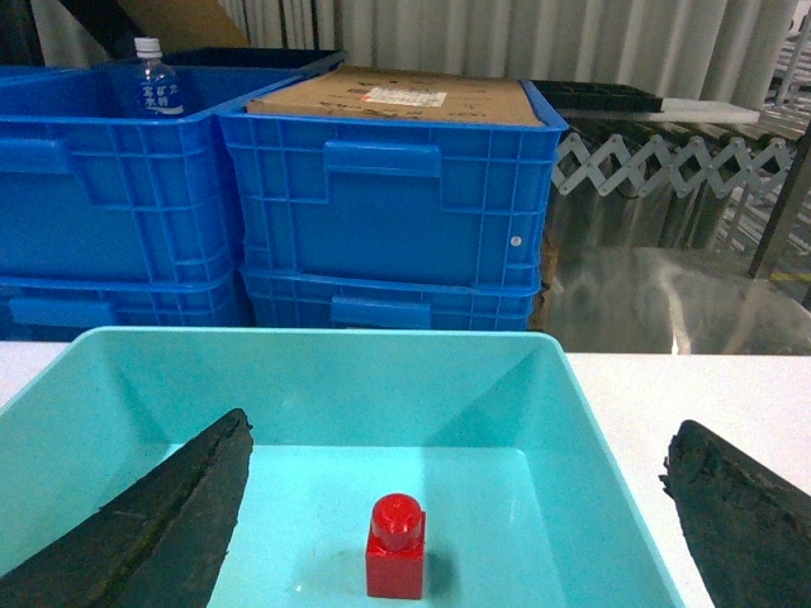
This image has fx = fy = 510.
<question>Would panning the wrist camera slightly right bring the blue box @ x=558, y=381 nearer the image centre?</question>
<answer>yes</answer>
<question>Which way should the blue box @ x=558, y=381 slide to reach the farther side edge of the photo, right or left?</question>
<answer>left</answer>
